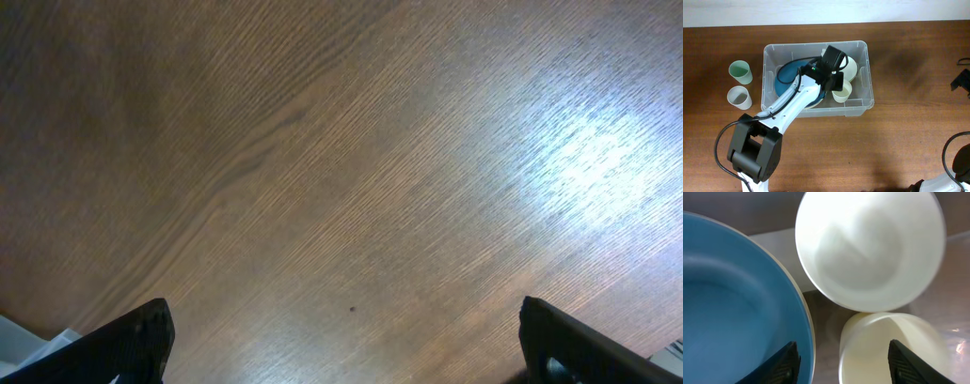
What distance along the pointing axis separates the jaws from the cream bowl seen at column 872, row 245 in centimeters? A rough figure will do. Just the number.
12
How far forward is the blue plate seen at column 728, row 299, measured from the fingertips along where the gripper points in centimeters? A rough figure will do. Just the number.
7
Tell me the horizontal and vertical moves to align the end effector with the cream bowl seen at column 872, row 245. (in centimeters) A rough figure will do.
3 right, then 3 up
What is the projected distance from the fingertips to the small cream cup seen at column 877, row 347 along the approach direction in centimeters? A rough figure will do. Just the number.
8
Give the lateral move that would center the gripper on the small cream cup seen at column 877, row 347. (in centimeters) A rough figure will do.
4 right
